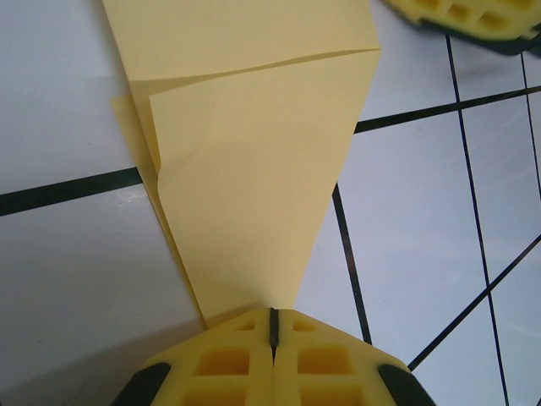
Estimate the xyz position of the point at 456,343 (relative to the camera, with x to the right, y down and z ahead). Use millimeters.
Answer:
(91, 67, 160)

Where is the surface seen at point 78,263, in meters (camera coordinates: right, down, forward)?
(-0.041, 0.012, 0.071)

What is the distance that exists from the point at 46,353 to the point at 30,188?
0.034 m

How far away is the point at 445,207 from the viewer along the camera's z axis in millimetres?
158

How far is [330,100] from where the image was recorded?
0.376ft

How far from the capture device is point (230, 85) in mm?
92

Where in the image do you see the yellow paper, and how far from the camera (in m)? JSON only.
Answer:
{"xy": [254, 168], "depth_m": 0.096}

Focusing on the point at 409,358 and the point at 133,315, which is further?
the point at 409,358

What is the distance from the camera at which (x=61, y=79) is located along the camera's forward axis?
0.070 meters

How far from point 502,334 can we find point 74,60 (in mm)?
237

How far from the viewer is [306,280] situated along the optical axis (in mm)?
107

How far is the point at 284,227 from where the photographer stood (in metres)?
0.102

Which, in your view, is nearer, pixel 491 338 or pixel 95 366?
pixel 95 366

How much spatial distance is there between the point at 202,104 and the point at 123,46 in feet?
0.072

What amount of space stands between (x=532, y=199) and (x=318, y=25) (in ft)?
0.670

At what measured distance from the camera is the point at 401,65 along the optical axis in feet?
0.460

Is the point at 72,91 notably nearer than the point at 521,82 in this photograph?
Yes

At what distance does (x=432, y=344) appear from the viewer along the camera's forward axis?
0.148 meters
